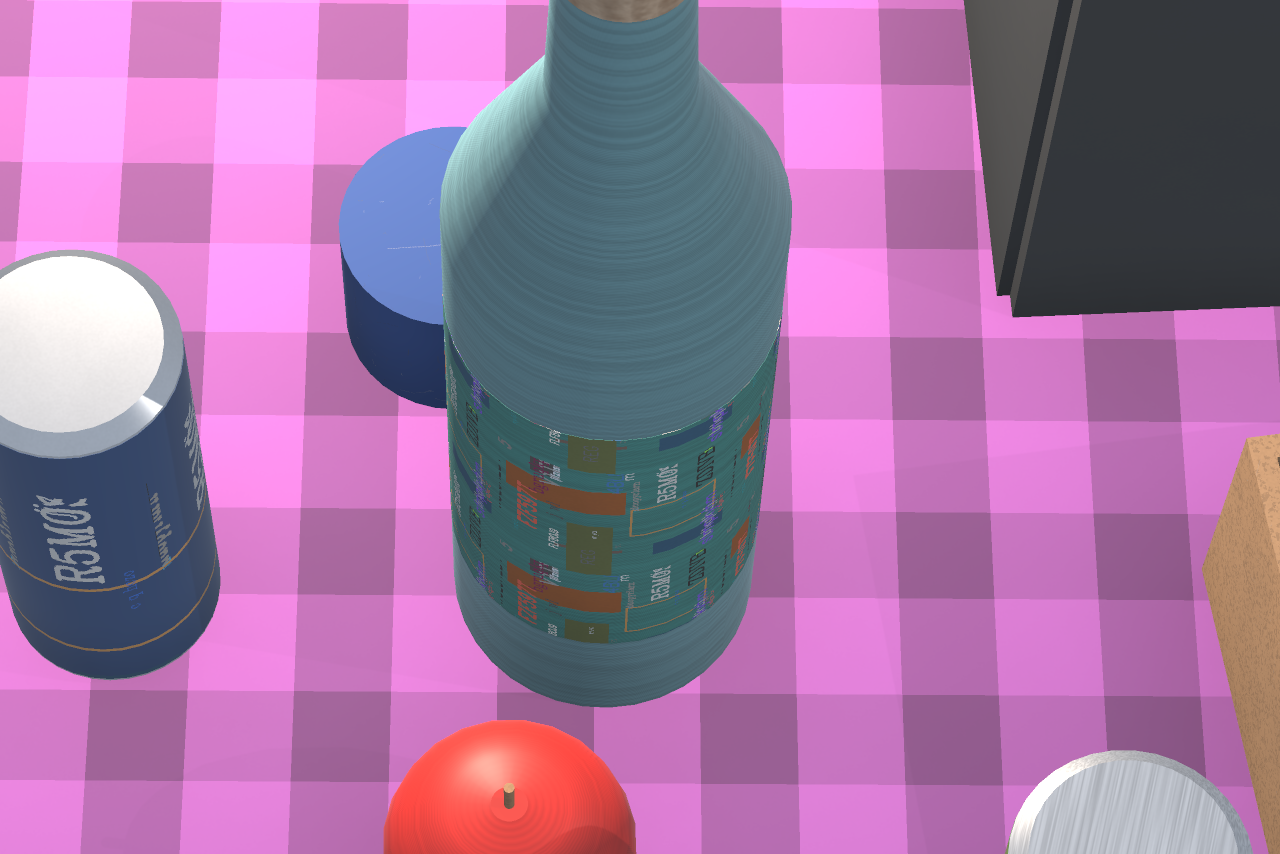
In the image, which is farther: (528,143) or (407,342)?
(407,342)

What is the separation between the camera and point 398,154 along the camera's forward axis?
1.06 meters

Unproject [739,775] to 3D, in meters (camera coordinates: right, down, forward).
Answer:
(0.025, 0.087, 1.034)

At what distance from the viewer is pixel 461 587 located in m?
1.04

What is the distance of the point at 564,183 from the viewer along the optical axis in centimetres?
84.9

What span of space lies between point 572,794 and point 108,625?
0.408ft

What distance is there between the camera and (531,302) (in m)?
0.87

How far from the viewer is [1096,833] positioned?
0.89 m

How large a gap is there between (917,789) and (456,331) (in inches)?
7.85

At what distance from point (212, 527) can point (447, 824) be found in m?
0.11

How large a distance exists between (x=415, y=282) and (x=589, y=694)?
4.42 inches

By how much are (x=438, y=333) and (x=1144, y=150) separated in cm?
18.2

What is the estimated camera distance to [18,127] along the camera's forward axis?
1114 mm

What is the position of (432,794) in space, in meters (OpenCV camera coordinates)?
(-0.049, 0.086, 0.975)

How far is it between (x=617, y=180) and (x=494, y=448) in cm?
10.9

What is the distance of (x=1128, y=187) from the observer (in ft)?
3.40

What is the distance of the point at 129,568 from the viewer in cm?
98.3

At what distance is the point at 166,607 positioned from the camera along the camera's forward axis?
1012mm

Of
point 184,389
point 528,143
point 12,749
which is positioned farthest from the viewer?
point 12,749

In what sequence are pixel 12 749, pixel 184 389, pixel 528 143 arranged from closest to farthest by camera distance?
pixel 528 143
pixel 184 389
pixel 12 749

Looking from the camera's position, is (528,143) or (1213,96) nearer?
(528,143)

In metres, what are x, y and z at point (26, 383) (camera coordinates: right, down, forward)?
(-0.137, -0.010, 0.929)

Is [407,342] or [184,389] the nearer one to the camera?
[184,389]
